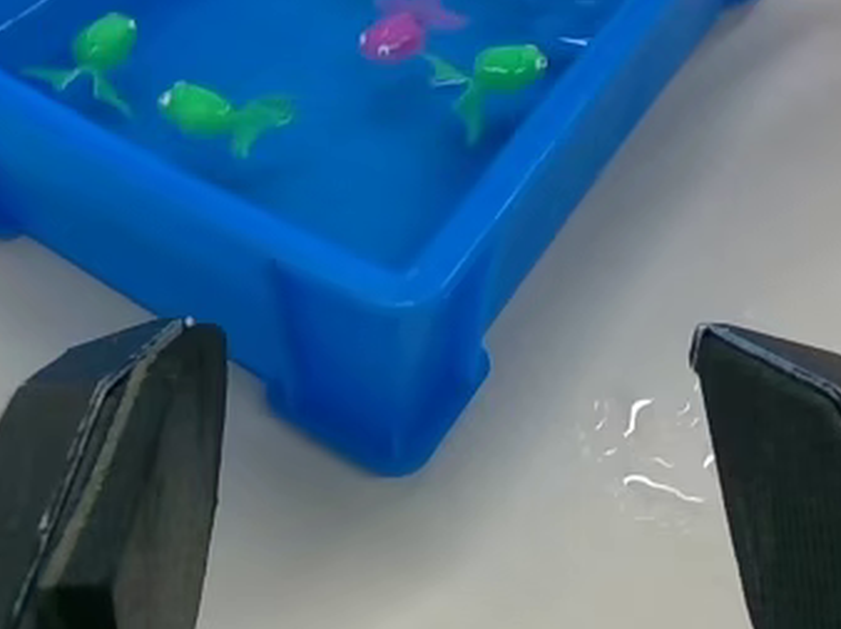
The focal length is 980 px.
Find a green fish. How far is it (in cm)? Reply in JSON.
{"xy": [190, 105], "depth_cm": 25.7}
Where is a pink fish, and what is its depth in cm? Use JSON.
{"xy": [394, 38], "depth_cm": 28.3}
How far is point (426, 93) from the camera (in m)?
0.278
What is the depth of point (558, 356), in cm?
23.8
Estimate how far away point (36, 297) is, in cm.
23.9
